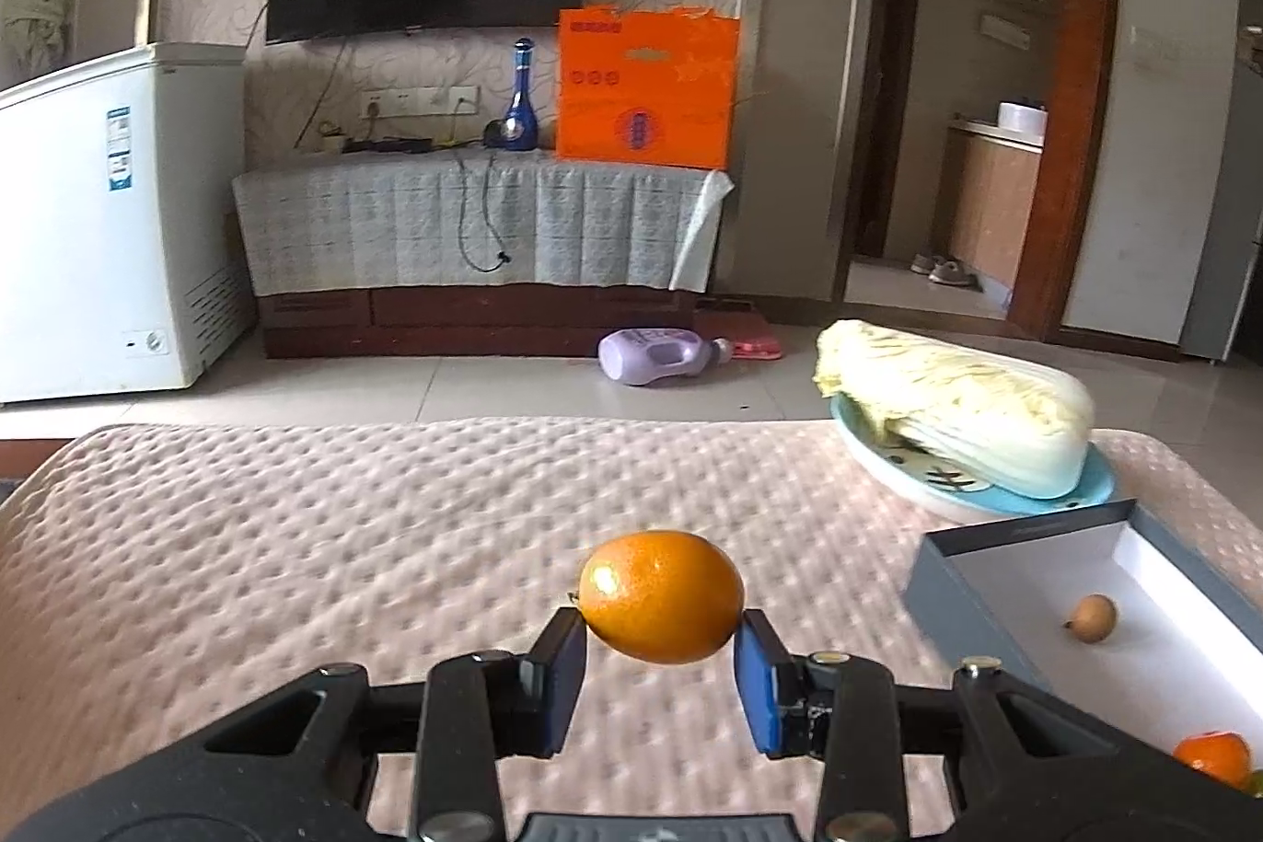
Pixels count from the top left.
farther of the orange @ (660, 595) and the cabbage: the cabbage
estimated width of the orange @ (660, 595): 3.5 centimeters
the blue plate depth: 35.6 centimeters
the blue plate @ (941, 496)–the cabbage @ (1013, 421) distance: 7.9 centimeters
